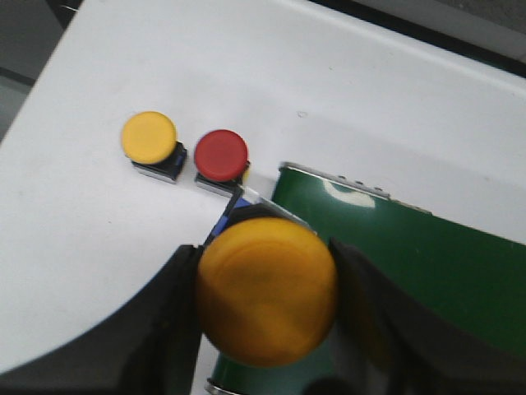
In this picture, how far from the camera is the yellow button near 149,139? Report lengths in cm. 27.7 cm
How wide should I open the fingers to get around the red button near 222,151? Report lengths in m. 0.037 m
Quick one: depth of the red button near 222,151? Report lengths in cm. 28.0 cm
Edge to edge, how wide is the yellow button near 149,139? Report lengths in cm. 3.6 cm
